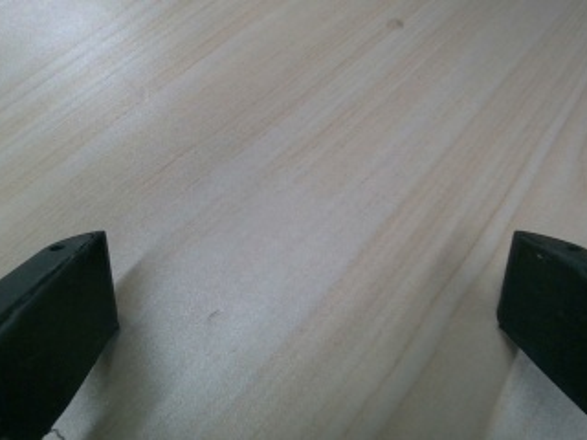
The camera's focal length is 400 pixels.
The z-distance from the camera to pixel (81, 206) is 11 cm.
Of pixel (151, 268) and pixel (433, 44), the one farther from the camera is pixel (433, 44).
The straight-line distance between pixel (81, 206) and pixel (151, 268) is 3 cm.
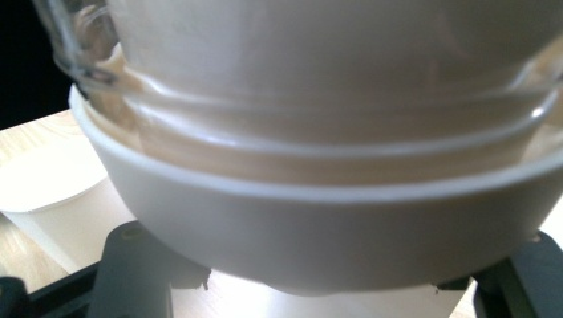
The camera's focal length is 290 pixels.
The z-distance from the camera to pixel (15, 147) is 38 cm.
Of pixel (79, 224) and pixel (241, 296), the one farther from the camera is pixel (241, 296).
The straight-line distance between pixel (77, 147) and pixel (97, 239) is 7 cm.
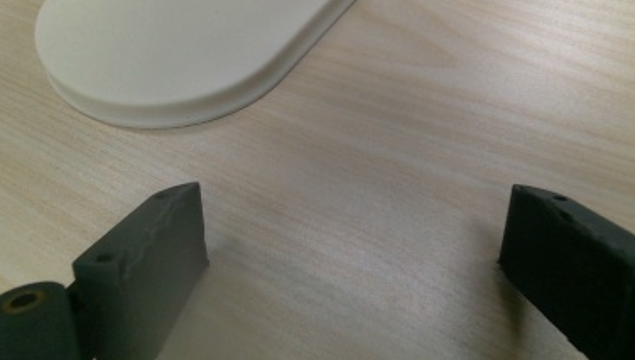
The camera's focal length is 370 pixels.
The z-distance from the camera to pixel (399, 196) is 11 cm.
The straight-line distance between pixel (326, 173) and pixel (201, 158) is 4 cm.
